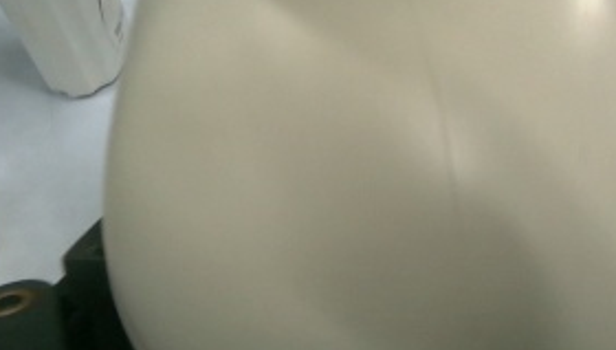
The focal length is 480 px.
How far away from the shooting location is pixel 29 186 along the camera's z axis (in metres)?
0.265

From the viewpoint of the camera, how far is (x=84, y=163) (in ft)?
0.893

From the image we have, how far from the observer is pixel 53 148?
11.08 inches

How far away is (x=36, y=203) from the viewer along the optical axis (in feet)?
0.845

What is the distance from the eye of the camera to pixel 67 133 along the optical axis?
0.946ft

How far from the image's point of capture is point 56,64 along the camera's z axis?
28.7cm

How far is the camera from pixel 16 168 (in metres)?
0.274

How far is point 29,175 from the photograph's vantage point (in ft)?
0.886
